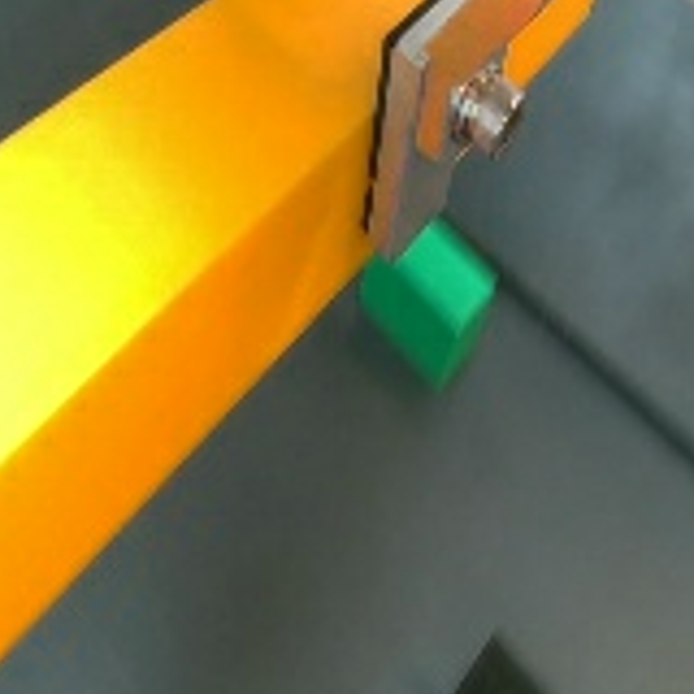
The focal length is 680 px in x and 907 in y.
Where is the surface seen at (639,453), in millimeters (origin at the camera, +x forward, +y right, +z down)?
(375, 153, 41)

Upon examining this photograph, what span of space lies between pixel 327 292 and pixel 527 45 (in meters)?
0.081

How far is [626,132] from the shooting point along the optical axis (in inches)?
14.74

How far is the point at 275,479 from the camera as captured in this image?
341 millimetres

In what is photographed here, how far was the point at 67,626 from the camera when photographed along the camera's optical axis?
0.298m

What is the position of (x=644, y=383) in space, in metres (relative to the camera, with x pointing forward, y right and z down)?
(0.381, 0.158, 0.014)

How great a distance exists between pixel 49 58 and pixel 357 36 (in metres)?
0.283

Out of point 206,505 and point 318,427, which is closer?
point 206,505

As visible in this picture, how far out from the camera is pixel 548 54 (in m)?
0.214

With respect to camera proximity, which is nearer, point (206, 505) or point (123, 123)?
point (123, 123)

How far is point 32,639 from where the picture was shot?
0.963 ft

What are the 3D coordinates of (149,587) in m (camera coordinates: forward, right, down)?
(0.310, -0.090, 0.083)

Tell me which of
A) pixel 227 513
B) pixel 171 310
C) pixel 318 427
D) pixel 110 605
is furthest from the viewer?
pixel 318 427

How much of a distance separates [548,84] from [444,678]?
244mm

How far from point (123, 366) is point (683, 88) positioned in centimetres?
34.4

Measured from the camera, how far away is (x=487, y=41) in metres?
0.119

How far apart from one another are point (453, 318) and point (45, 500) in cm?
25.6

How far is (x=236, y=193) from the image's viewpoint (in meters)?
0.119

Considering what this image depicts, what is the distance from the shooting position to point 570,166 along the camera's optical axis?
15.32 inches

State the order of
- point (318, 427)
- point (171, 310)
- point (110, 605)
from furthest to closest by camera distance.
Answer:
point (318, 427) > point (110, 605) > point (171, 310)

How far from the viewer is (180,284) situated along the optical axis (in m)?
0.109
